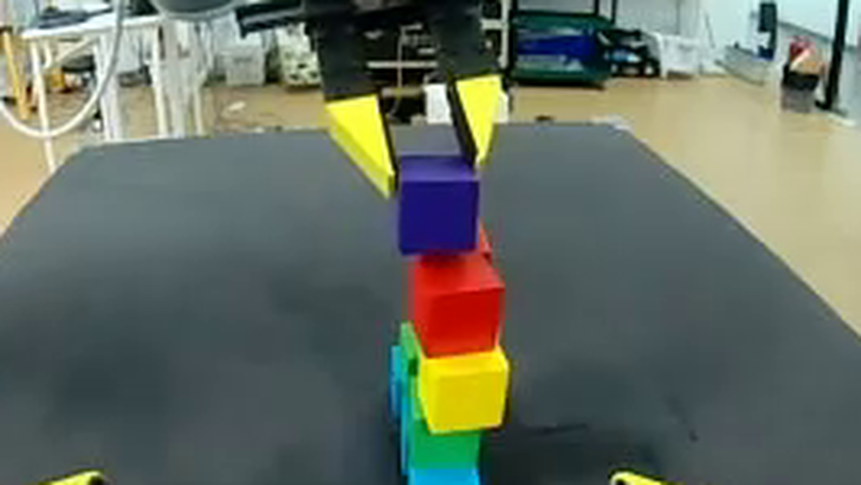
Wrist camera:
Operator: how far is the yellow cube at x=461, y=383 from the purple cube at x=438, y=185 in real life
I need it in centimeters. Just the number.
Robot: 7.7
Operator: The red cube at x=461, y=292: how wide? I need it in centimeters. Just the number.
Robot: 3.5
